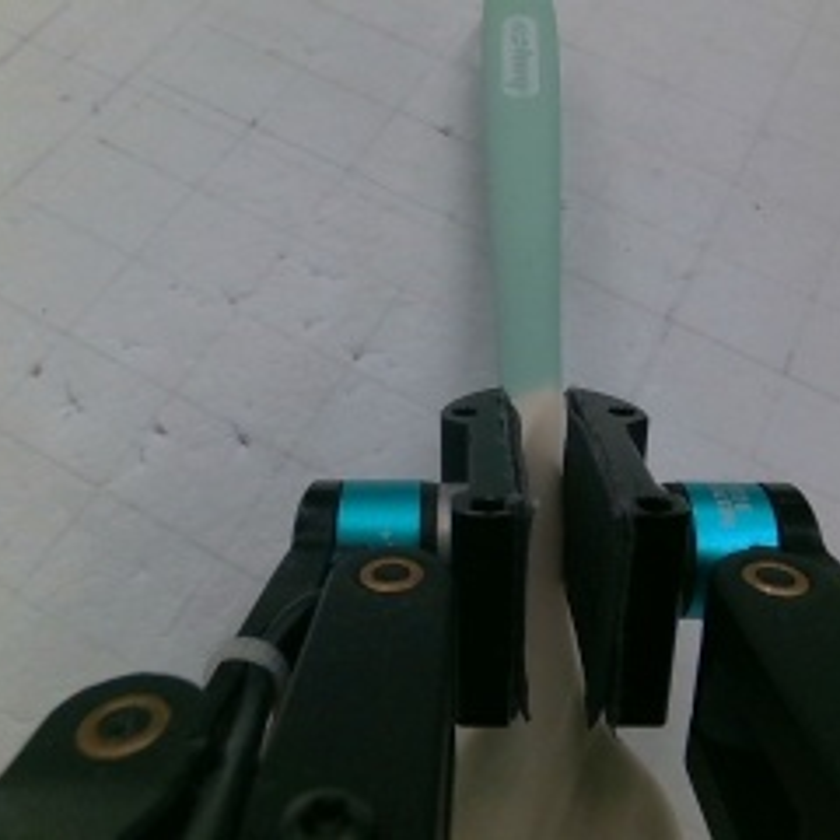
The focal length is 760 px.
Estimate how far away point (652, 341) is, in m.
0.145
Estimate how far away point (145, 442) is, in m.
0.129
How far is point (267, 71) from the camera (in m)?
0.167
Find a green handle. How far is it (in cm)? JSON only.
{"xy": [519, 43], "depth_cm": 15.2}
